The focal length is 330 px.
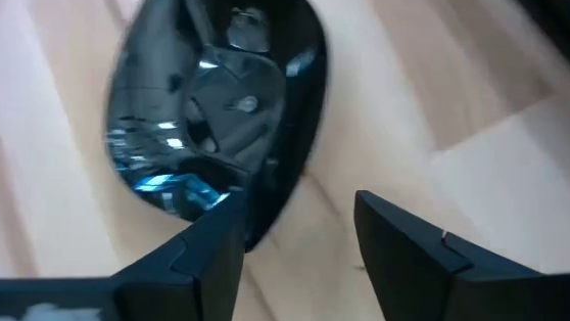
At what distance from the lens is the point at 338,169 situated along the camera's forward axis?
0.123 m

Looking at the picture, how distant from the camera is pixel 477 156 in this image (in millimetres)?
111

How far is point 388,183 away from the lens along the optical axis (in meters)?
0.118

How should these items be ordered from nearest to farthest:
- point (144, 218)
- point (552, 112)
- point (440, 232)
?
point (440, 232) → point (552, 112) → point (144, 218)

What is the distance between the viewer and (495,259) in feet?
0.213

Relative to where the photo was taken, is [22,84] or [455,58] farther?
[22,84]

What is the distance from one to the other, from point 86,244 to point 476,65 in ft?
0.574

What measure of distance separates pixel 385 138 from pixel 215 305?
8.1 cm

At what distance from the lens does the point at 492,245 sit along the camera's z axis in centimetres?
10.8

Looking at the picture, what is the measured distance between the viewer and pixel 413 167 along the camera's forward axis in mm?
116

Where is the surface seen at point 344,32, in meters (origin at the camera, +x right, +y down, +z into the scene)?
(0.023, -0.050, 0.128)

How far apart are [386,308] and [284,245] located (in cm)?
4.7

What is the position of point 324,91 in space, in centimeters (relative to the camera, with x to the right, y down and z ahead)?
(1.3, -2.2, 10.8)

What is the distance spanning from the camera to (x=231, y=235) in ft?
0.267

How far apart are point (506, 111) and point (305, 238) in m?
0.081

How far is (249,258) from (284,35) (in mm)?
83

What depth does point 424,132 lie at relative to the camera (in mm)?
117

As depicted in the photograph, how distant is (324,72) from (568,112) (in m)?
0.078

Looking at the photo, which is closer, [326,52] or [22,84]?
[326,52]

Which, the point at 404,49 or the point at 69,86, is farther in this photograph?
the point at 69,86

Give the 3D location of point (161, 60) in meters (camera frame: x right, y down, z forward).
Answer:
(-0.046, -0.037, 0.122)

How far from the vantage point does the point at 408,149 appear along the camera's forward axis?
0.117 metres

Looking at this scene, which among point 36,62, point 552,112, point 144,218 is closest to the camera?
point 552,112
